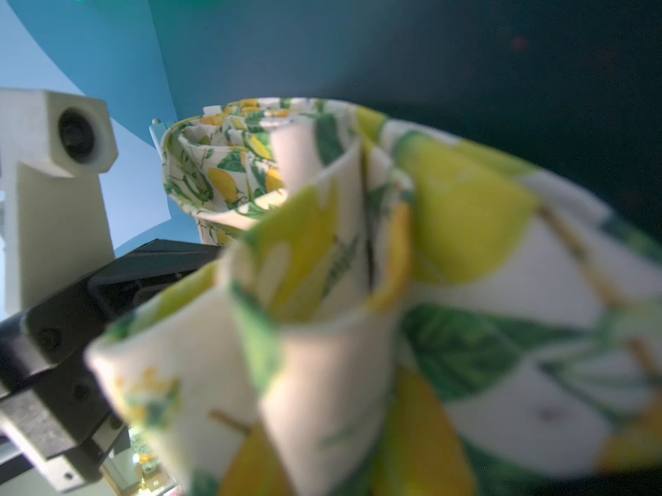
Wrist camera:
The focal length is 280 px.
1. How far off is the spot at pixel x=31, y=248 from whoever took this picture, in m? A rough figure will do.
0.11 m
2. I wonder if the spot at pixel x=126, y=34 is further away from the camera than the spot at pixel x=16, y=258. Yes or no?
Yes
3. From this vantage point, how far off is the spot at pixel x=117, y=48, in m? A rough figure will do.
0.47 m
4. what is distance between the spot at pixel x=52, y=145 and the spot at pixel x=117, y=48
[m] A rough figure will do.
0.53 m
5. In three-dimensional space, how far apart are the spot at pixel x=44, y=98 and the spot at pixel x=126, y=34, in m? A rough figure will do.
0.53 m
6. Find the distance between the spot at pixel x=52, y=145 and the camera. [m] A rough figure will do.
0.11 m
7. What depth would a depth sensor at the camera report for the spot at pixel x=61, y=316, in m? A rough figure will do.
0.10 m
